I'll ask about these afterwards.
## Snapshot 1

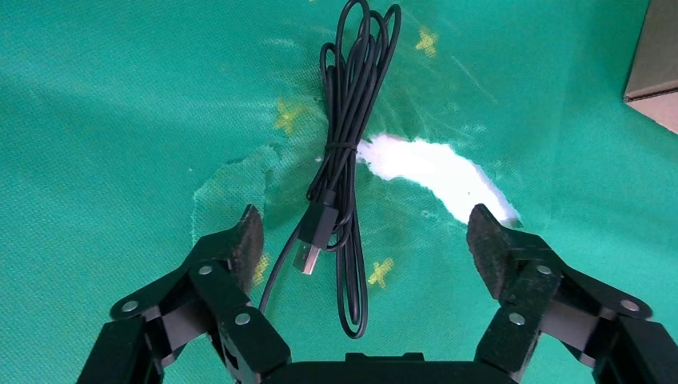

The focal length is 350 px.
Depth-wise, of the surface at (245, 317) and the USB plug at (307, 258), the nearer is the surface at (245, 317).
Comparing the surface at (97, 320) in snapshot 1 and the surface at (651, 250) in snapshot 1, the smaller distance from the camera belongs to the surface at (97, 320) in snapshot 1.
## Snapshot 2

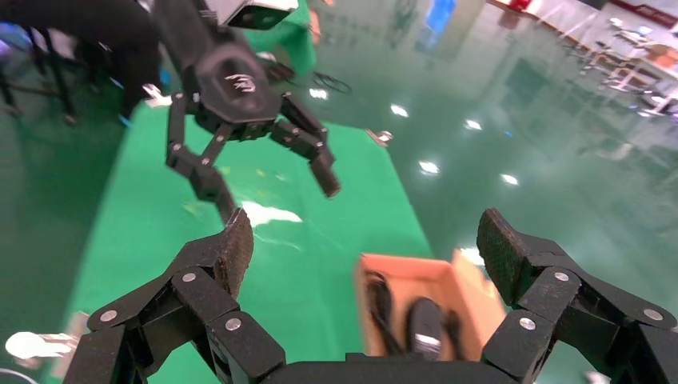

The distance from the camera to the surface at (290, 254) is 597 millimetres.
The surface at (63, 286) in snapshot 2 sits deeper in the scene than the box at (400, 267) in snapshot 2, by 461 millimetres.
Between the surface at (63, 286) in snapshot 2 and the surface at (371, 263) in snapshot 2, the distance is 1049 millimetres.
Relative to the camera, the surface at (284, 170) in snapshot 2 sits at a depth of 742 millimetres.
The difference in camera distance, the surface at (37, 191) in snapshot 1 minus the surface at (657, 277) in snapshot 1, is -89 millimetres.
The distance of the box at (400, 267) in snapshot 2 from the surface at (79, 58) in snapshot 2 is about 2029 millimetres.
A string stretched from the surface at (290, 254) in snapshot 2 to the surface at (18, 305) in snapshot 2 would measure 977 millimetres.
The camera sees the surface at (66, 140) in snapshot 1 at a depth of 145 millimetres.
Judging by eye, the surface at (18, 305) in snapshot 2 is 1012 millimetres from the camera.
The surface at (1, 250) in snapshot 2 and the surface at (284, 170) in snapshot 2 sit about 1037 millimetres from each other.
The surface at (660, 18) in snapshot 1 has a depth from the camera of 213 millimetres.
